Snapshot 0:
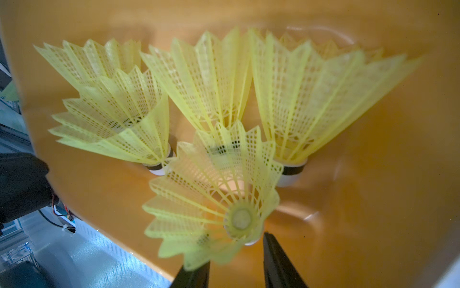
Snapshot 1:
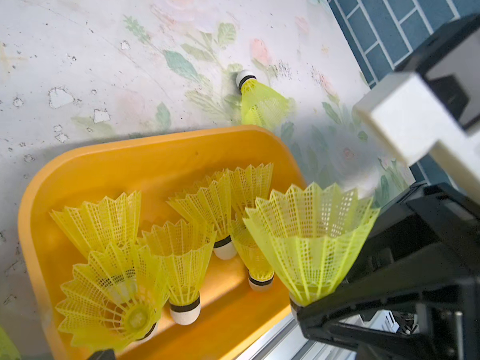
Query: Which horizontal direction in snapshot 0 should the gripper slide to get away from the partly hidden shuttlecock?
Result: right
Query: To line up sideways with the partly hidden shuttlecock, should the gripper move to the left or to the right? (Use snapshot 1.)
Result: left
